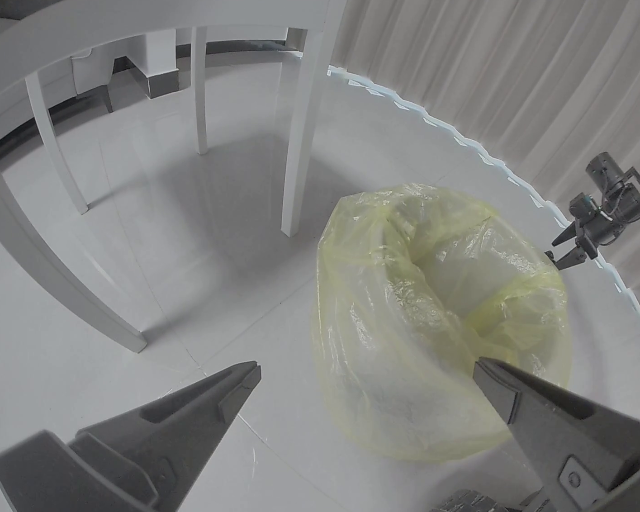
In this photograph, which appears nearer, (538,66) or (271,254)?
(271,254)

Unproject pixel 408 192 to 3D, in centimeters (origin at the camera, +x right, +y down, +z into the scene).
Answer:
(8.9, -6.5, 22.2)

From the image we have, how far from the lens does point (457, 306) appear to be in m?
0.288

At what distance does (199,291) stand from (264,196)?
10.17 inches

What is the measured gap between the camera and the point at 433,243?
0.848 feet

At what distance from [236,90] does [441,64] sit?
1.116 metres

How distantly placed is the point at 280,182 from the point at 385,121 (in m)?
0.733

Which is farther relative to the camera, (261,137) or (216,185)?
(261,137)

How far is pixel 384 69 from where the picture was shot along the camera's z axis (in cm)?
118.9

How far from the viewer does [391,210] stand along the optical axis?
0.672 feet

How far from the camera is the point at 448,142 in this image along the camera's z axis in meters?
1.018

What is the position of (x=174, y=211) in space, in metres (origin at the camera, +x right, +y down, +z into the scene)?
(-0.312, -0.091, 0.463)

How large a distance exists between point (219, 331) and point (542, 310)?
0.430 metres

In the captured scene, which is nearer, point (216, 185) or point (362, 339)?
point (362, 339)

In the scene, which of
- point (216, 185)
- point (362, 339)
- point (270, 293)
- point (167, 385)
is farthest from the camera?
point (216, 185)

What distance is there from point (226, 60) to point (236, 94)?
70.2 cm

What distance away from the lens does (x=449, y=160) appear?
34.35 inches

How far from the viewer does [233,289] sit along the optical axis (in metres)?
0.391

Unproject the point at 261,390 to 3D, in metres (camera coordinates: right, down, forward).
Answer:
(-0.089, 0.191, 0.310)

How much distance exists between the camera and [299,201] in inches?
16.17

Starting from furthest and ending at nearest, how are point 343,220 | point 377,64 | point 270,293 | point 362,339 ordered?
point 377,64 > point 270,293 > point 343,220 > point 362,339

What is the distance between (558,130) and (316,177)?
1.222 meters

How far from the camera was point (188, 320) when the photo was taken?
34.8 cm
